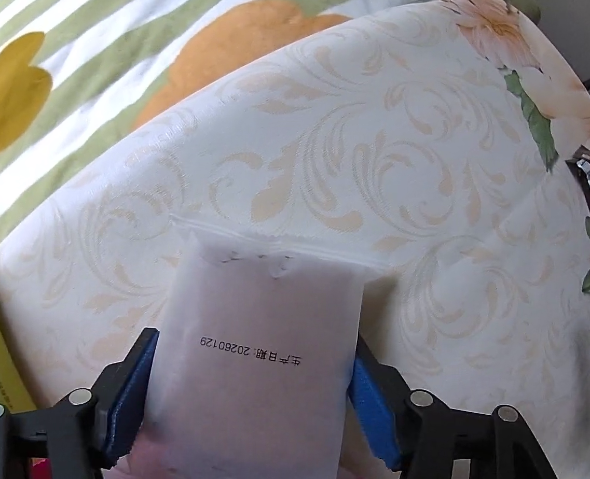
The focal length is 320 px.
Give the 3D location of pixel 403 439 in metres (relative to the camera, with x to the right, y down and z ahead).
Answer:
(0.028, 0.048, 0.064)

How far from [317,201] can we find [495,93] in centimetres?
13.8

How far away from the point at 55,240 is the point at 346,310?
0.132 meters

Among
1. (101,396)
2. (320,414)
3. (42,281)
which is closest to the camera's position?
(101,396)

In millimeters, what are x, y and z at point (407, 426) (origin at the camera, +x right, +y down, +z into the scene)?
(30, 46, 68)

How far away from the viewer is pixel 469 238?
0.138m

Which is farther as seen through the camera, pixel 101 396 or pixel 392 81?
pixel 392 81

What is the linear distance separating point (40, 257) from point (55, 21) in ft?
1.641

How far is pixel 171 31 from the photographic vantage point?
33.5 centimetres

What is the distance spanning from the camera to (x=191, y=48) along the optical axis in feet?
0.984

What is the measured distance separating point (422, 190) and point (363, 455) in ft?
0.409

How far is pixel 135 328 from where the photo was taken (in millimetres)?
118

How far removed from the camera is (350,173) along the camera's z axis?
136 mm

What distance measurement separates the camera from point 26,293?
115 mm

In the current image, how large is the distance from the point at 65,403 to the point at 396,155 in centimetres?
15.5

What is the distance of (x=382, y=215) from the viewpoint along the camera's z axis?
0.135m

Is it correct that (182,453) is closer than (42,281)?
Yes

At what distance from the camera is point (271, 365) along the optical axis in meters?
0.089

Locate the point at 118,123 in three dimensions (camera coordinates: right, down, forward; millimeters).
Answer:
(-190, -132, 299)

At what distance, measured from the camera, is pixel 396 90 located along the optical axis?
0.472 feet

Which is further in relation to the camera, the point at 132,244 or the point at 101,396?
the point at 132,244

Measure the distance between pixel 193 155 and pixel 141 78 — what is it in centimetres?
28.4

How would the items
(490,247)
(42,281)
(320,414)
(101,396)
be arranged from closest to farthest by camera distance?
(101,396) → (320,414) → (42,281) → (490,247)
